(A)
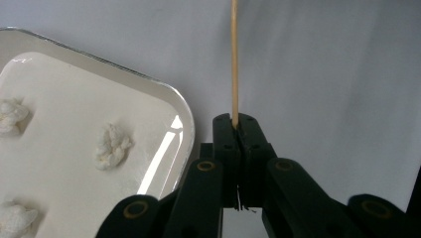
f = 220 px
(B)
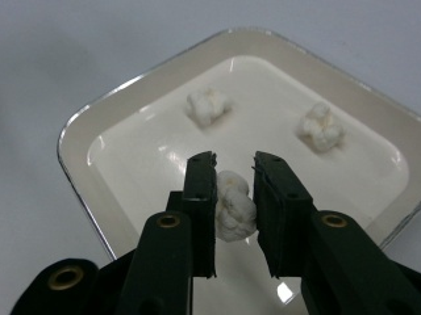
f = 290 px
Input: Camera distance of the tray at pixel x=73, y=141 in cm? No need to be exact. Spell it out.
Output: Sixteen centimetres.
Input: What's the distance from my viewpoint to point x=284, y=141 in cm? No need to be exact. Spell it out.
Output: Sixteen centimetres.
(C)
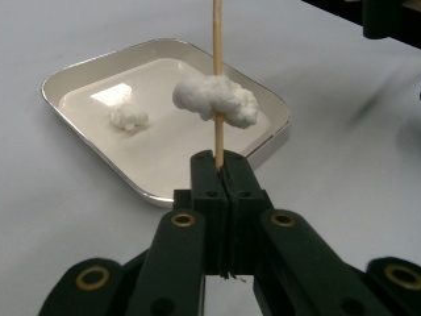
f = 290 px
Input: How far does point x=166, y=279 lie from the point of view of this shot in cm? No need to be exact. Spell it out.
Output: Five centimetres.
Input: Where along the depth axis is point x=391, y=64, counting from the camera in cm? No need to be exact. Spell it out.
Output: Thirty-nine centimetres.
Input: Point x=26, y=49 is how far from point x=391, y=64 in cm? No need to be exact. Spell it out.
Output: Forty-three centimetres.
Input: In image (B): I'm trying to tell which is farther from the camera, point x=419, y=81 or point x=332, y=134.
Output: Point x=419, y=81.
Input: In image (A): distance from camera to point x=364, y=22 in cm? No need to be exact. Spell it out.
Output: Fourteen centimetres.
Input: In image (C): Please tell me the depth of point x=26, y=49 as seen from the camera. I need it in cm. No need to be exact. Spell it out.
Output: Twenty-five centimetres.
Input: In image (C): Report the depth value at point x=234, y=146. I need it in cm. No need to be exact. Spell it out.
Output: Twenty-two centimetres.
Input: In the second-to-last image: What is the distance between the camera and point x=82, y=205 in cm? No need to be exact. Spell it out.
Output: Fifteen centimetres.
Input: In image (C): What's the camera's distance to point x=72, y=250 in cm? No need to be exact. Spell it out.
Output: Fourteen centimetres.
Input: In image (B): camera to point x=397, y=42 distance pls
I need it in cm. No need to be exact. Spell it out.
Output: Twenty centimetres.
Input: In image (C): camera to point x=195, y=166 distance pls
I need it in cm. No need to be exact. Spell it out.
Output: Ten centimetres.
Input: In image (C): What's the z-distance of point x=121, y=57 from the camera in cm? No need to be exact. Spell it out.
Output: Twenty-five centimetres.
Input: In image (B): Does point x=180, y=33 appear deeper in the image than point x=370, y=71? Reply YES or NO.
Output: YES.
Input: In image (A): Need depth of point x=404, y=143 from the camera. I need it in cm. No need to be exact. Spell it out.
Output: Thirteen centimetres.
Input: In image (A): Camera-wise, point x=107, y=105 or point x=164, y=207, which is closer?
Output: Point x=164, y=207.
